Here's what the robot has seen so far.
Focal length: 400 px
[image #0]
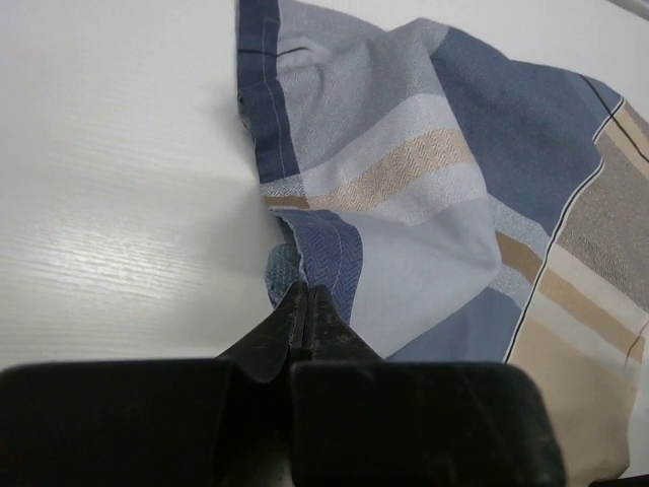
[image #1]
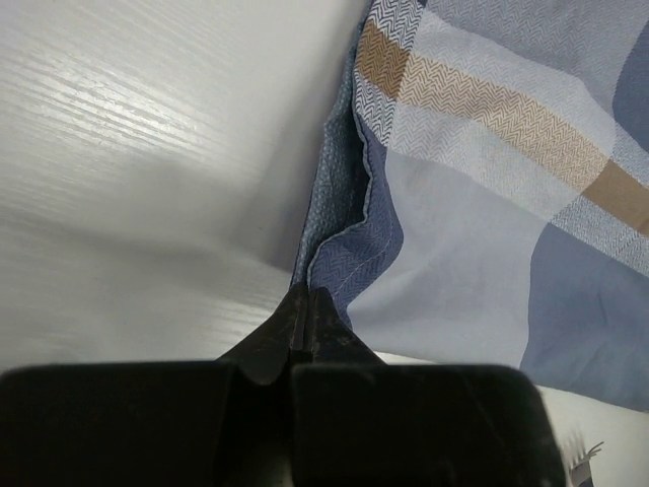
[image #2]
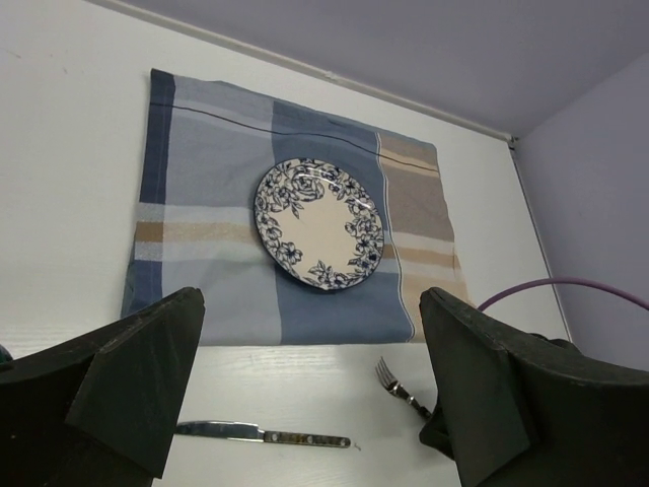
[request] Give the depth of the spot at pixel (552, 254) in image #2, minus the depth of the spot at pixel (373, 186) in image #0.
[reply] 63 centimetres
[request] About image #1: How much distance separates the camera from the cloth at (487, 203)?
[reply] 23 centimetres
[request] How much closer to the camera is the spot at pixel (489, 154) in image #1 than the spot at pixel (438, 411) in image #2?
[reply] 27 centimetres
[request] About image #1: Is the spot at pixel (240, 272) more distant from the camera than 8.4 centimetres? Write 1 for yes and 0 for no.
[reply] 1
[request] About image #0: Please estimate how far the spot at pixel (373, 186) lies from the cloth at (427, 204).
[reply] 4 centimetres
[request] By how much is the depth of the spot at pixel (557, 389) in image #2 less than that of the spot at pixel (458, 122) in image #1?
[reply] 14 centimetres
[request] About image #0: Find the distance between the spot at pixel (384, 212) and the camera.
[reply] 27 centimetres
